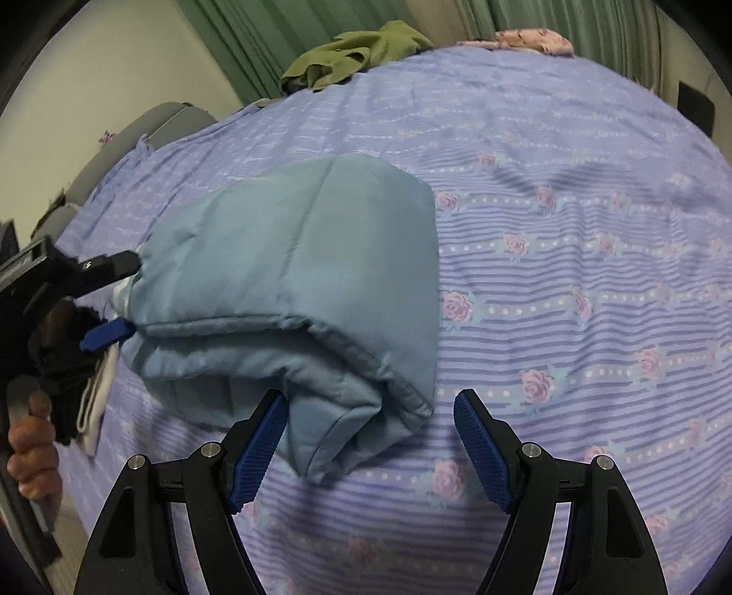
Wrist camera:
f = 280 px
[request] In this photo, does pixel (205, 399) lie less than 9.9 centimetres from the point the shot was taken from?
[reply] No.
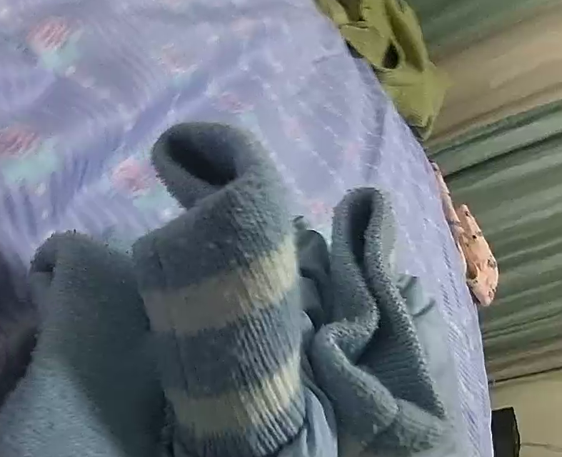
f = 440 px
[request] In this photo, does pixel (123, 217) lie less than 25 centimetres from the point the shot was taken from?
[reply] Yes.
